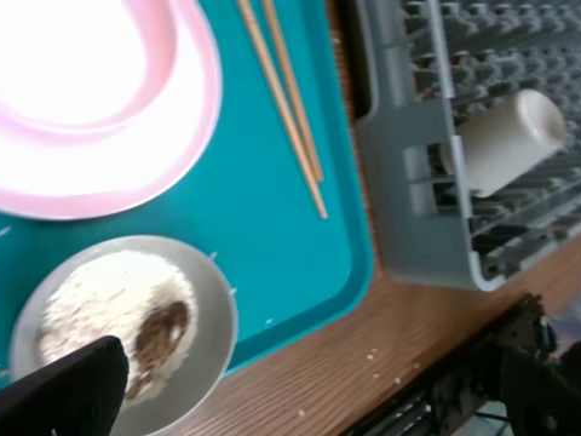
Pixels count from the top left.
Is pixel (375, 87) further back in the scene than pixel (87, 87)? Return a boolean.
true
Range to pixel (36, 216)?
0.232 metres
How far off is pixel (254, 339) from whoever took this picture?
0.320 metres
distance from camera to pixel (393, 55)?
0.322 metres
Compute the depth of pixel (24, 21) in camera coordinates.
0.233 metres
In this picture, how far from the camera is pixel (236, 49)?
0.312 metres
How far is pixel (254, 339) to pixel (87, 87)?
0.214 metres
